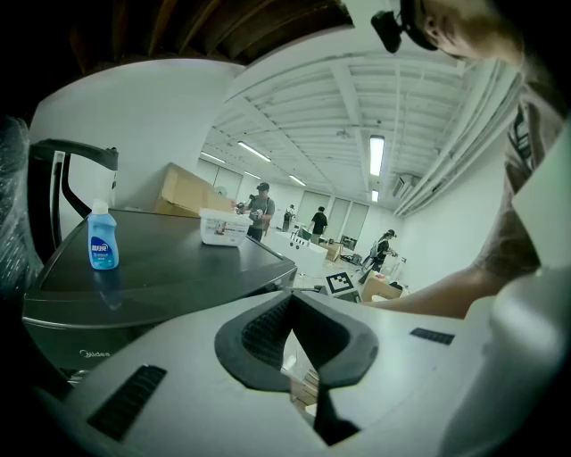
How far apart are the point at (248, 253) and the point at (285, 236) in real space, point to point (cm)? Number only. 319.5
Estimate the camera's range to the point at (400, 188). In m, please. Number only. 2.516
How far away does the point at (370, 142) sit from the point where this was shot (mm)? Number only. 1475
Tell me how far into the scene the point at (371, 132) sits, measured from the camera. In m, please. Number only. 1.589
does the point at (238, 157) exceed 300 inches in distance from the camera No
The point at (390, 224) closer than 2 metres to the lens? No
